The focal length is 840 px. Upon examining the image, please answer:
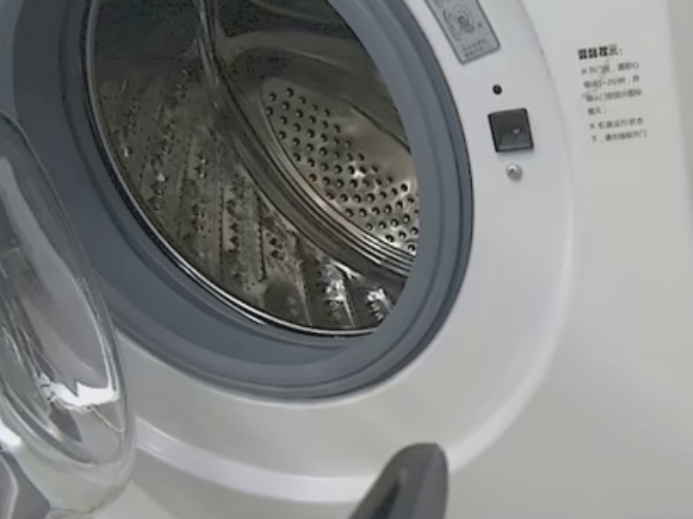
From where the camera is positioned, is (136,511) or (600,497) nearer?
(600,497)

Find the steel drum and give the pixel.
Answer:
[265, 117]

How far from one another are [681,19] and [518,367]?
22.7 cm

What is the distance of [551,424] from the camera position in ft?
1.629

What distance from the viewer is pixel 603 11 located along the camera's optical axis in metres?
0.381

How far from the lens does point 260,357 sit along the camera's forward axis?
0.627 m

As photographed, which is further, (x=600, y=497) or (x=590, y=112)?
(x=600, y=497)

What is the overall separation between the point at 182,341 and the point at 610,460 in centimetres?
31.1

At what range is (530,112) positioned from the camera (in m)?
0.436

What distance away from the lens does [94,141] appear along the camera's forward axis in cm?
65.6

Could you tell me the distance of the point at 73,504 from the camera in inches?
15.54

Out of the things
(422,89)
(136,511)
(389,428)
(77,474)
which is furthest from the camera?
(136,511)

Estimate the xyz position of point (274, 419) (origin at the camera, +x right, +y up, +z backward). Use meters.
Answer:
(-0.050, -0.116, -0.630)

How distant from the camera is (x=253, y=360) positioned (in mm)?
623

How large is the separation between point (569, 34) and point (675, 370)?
0.189 metres

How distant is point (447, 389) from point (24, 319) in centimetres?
24.5

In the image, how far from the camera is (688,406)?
444mm

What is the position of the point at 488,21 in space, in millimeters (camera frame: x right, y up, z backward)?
(70, 119, -427)
